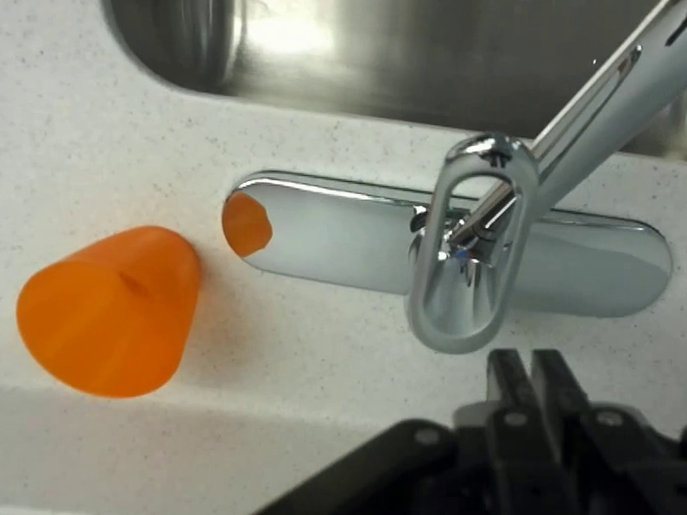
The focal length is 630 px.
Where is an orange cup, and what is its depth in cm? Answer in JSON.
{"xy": [105, 304], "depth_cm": 36.3}
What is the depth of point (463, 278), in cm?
29.4
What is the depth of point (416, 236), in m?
0.345
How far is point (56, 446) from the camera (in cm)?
37.9
